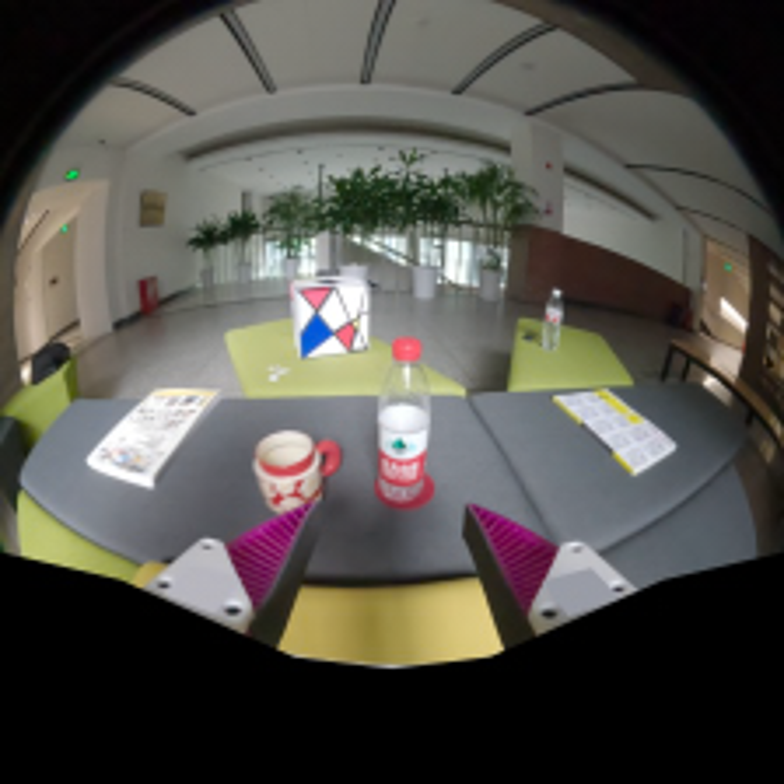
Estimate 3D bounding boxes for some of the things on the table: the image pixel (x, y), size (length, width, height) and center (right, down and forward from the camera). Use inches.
red and white mug: [288, 467], [4.9, 3.3, 3.5], [-5.0, 4.5, 15.8] in

